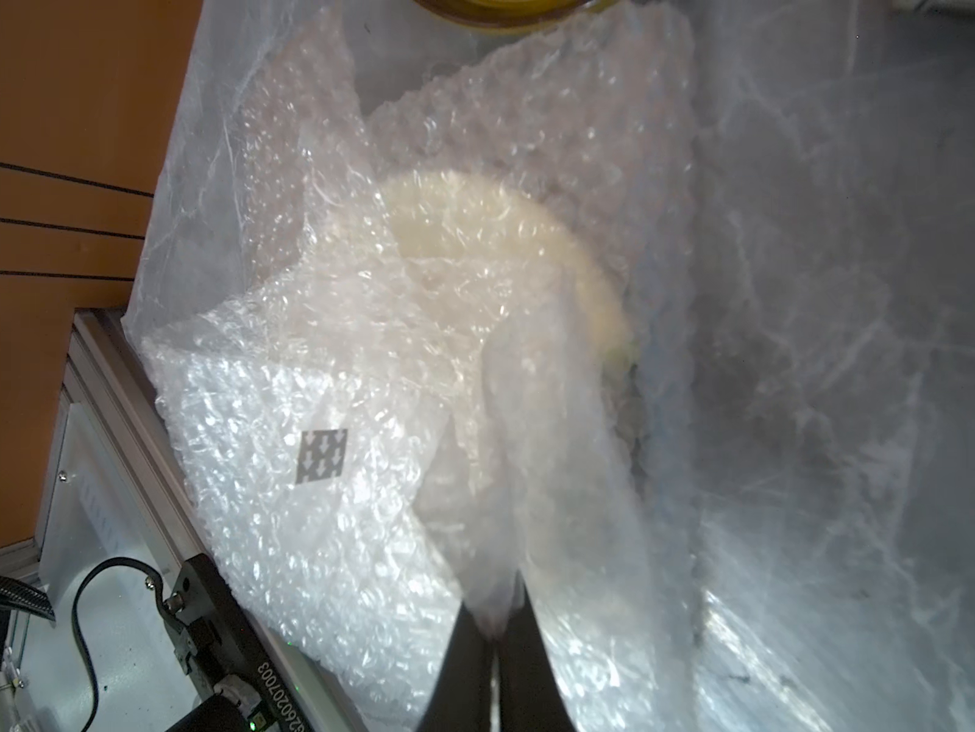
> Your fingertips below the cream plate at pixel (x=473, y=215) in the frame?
yep
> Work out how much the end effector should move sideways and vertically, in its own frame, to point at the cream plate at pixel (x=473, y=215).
left: 0.8 centimetres, then up: 6.8 centimetres
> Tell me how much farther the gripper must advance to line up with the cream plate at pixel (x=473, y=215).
6.9 centimetres
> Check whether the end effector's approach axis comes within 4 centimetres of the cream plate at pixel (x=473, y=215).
nope
